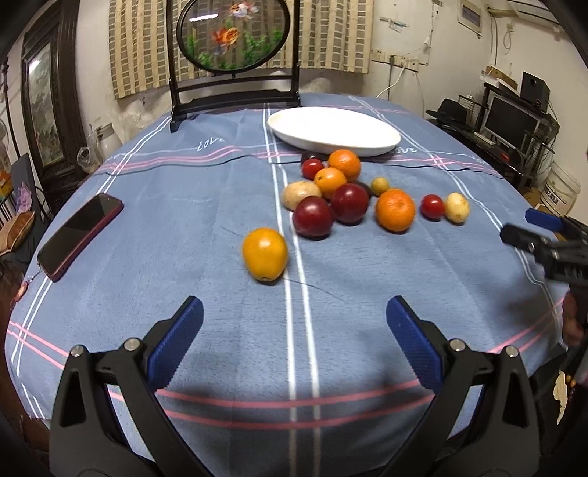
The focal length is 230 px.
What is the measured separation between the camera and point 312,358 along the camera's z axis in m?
0.126

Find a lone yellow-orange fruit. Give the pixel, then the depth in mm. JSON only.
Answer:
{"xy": [265, 254], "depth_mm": 165}

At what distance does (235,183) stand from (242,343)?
20.7cm

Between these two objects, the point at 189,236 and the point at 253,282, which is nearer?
the point at 253,282

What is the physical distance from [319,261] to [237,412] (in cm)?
13.6

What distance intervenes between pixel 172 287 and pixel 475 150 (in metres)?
1.380

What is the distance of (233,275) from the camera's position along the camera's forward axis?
0.590ft

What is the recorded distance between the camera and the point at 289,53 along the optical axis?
86.8 centimetres

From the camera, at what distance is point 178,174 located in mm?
305

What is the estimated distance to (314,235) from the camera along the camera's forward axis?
206mm

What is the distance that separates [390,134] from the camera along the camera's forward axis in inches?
15.50

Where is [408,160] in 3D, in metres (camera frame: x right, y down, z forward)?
(0.203, -0.129, 0.348)

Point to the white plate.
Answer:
(386, 141)

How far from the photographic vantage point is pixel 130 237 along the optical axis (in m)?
0.209

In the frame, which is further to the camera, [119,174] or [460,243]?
[119,174]

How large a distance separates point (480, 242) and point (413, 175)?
0.485 ft

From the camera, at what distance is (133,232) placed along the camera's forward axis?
216 mm

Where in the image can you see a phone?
[79, 237]

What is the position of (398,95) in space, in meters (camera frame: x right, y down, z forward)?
(0.651, -0.861, 1.111)

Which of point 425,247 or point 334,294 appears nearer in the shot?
point 334,294
